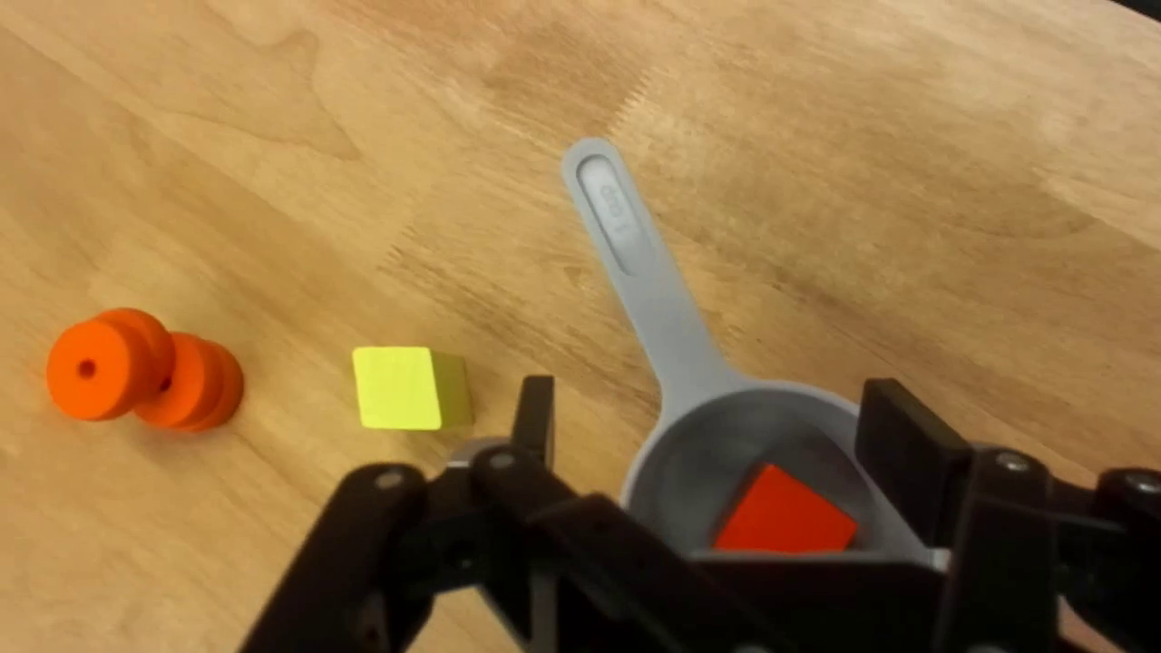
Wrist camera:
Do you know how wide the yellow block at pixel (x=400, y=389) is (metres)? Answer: 0.028 m
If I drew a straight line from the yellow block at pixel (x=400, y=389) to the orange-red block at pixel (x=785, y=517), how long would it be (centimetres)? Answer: 13.1 cm
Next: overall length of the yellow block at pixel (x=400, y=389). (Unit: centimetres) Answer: 4.1 cm
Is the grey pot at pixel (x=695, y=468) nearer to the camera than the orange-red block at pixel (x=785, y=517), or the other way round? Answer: the orange-red block
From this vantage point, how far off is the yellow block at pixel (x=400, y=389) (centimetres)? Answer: 22.6 cm
